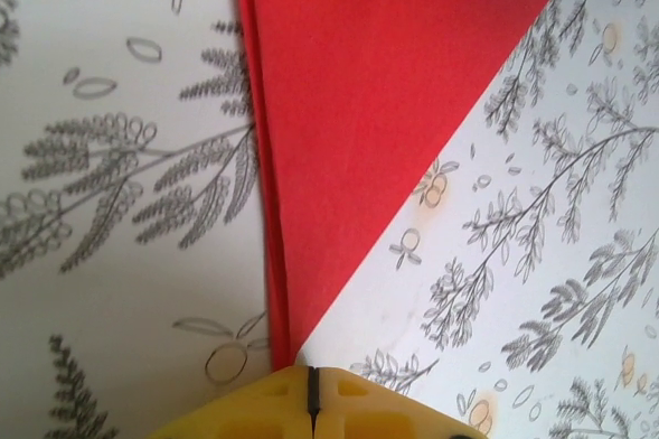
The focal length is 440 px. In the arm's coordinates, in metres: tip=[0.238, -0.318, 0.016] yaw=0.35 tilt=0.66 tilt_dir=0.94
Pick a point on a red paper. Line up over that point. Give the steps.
Red paper: pixel (374, 54)
Where the gripper would land: (306, 383)
Error right in the picture ≈ 0.024 m
Error up in the picture ≈ 0.074 m
Picture right, in the arm's axes = (cos(yaw), sin(yaw)) = (cos(0.35), sin(0.35)) = (0.939, 0.343)
Picture up, in the arm's axes = (-sin(yaw), cos(yaw)) = (-0.343, 0.939)
Move = error right × picture right + error up × picture up = 0.024 × (0.939, 0.343) + 0.074 × (-0.343, 0.939) = (-0.003, 0.078) m
Target = tip + move = (0.238, -0.318) + (-0.003, 0.078) = (0.235, -0.240) m
Distance to move = √((-0.003)² + 0.078²) = 0.078 m
Lined up before the move (within 0.02 m)? 0.078 ≥ 0.02, so no
